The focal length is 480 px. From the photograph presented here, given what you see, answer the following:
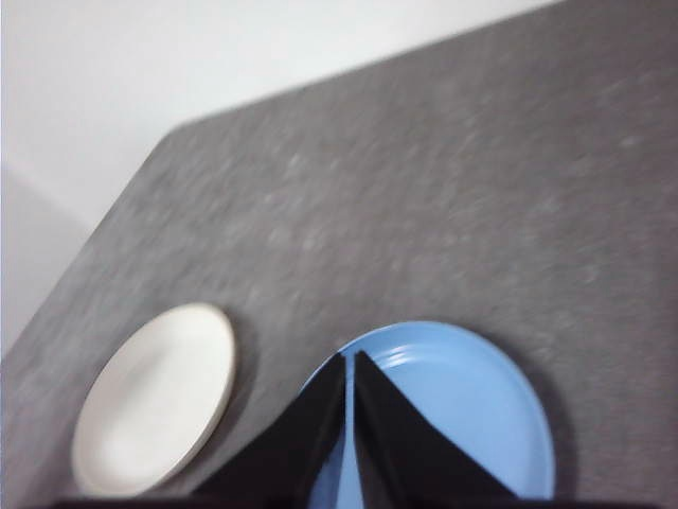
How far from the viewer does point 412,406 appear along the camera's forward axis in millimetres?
93

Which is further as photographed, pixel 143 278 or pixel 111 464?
pixel 143 278

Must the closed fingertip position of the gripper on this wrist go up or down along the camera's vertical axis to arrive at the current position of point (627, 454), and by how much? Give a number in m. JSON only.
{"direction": "down", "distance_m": 0.087}

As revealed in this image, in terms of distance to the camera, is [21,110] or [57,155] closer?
[21,110]

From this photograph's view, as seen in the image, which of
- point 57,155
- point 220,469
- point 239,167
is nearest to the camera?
point 220,469

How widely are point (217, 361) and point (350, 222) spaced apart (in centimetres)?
20.0

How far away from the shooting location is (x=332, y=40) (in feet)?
2.403

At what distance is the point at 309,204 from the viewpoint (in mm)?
588

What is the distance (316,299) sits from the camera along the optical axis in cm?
48.1

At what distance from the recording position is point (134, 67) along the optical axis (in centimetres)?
88.2

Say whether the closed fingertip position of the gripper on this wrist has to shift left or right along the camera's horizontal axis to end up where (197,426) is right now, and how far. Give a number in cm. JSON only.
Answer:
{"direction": "left", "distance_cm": 13.7}

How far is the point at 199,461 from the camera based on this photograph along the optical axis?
42.8 centimetres

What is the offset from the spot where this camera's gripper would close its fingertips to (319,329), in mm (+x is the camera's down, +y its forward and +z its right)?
(43, 331, -28)

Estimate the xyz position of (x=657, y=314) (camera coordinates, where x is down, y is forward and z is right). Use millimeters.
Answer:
(41, 317, 205)

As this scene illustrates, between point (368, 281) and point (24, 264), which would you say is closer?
point (368, 281)

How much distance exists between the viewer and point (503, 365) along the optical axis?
1.055 ft

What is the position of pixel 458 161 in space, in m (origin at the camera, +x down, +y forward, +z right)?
(-0.096, 0.504, 0.117)

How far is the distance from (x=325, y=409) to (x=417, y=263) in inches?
14.20

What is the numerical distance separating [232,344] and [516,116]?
373mm

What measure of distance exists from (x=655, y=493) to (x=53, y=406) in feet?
2.035

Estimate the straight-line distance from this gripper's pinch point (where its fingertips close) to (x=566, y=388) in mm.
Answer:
248

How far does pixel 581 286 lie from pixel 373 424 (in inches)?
12.36

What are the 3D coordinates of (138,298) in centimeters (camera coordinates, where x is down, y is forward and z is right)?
(6.1, 64.5, -28.1)

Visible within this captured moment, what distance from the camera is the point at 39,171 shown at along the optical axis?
4.196ft

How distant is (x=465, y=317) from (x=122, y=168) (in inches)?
40.80

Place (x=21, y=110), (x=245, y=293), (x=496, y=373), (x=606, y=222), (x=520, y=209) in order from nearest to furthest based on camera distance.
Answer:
(x=496, y=373)
(x=606, y=222)
(x=520, y=209)
(x=245, y=293)
(x=21, y=110)

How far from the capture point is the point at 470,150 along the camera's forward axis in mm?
506
